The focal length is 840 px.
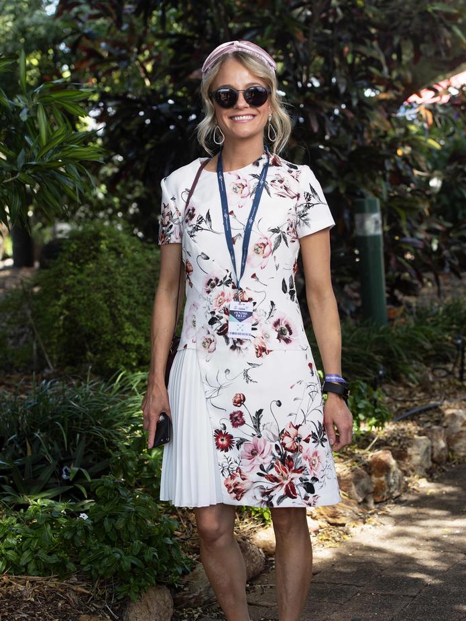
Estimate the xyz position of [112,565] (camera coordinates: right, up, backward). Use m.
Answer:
(-0.43, -0.91, -3.00)

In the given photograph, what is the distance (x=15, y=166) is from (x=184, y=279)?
91 centimetres

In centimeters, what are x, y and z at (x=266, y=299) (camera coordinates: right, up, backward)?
(10, 3, -252)

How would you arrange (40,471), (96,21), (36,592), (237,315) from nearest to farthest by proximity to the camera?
(237,315) < (36,592) < (40,471) < (96,21)

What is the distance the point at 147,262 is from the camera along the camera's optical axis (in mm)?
5809

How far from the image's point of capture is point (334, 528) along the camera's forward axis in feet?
13.4

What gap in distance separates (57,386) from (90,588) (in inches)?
78.7

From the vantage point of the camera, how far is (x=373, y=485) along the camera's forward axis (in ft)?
14.6

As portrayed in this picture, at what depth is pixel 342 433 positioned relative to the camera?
258 centimetres

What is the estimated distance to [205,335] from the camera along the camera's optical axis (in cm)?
255

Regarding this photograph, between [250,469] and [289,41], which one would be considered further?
[289,41]

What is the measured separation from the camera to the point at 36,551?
307 cm

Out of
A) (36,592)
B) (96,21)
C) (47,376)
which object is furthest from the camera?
(96,21)

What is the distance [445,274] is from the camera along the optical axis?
951 centimetres

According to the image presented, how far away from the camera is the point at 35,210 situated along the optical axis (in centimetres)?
954

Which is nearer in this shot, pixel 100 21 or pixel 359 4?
pixel 359 4

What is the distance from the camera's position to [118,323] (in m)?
5.43

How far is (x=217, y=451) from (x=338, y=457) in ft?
7.09

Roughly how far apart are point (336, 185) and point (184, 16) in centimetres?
191

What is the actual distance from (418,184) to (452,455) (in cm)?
283

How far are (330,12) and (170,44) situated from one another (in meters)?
1.27

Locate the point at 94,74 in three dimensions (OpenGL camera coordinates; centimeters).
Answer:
(-121, 207, -735)

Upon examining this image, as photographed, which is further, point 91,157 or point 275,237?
point 91,157
